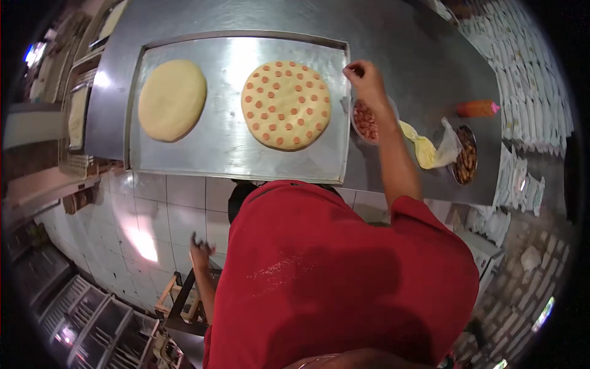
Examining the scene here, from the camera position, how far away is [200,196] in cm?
136.7

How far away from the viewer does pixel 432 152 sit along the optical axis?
539mm

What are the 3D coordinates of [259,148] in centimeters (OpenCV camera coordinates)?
(-8.3, -8.5, 51.1)

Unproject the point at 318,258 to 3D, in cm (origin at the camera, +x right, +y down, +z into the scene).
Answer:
(3.4, 9.2, 20.7)

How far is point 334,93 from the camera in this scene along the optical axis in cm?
50.7

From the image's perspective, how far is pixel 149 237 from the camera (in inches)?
54.77

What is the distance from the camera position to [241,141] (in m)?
0.505

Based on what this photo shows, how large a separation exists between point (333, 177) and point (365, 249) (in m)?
0.366

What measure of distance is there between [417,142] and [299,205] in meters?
0.509

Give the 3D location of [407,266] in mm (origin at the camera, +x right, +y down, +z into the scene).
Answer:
(124, 91, 155)

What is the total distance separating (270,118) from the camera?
0.465 m

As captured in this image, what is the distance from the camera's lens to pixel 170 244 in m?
1.434

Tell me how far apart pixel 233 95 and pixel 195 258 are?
1.736 feet

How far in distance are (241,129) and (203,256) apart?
0.436 m

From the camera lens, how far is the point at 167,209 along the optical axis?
1.358 metres

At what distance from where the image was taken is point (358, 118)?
50.9 cm
